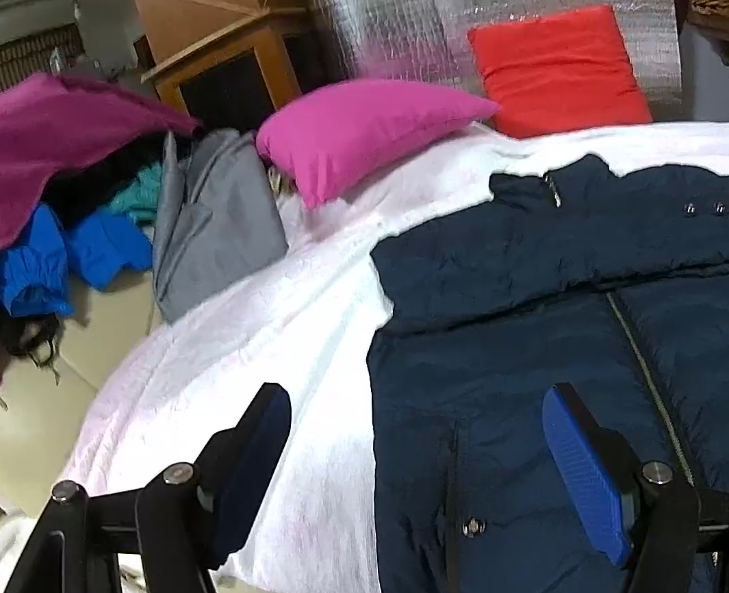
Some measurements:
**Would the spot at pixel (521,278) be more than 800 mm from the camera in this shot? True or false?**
false

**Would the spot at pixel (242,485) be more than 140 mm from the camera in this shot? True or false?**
false

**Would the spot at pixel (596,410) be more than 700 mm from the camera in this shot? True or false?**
false

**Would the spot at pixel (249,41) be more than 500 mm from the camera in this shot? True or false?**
true

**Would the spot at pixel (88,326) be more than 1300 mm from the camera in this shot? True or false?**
false

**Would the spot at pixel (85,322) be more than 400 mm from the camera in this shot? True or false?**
true

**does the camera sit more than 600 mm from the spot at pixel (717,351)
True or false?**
false

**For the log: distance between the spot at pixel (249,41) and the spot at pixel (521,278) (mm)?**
roughly 907 mm

